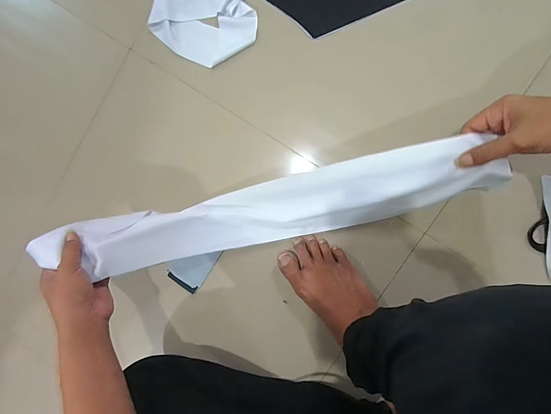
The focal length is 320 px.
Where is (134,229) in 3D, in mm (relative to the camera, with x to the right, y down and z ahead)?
(-226, 37, 509)

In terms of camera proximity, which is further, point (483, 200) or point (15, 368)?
point (15, 368)

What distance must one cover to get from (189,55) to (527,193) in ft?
1.914

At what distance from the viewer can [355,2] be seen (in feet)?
1.611

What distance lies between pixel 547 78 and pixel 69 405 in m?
0.777

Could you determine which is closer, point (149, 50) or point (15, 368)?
point (149, 50)

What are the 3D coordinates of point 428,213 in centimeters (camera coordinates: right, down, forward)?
(24.5, 1.1, 50.8)

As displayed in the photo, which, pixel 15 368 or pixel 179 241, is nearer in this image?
pixel 179 241

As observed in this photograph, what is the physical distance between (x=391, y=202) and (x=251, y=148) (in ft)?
0.810

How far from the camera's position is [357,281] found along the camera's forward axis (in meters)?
0.509

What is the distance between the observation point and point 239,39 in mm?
530

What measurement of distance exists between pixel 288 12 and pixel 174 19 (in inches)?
7.63

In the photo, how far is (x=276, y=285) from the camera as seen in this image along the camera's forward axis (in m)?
0.557

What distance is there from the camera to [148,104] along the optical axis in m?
0.529

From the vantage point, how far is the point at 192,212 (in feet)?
1.779

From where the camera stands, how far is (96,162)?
1.779 feet

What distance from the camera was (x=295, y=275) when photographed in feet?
1.675

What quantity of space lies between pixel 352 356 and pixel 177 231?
1.082ft

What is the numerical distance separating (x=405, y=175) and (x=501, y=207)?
0.578 ft

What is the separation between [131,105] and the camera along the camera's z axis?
523 millimetres

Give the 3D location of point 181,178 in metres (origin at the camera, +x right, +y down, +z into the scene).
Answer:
(-0.169, -0.051, 0.569)
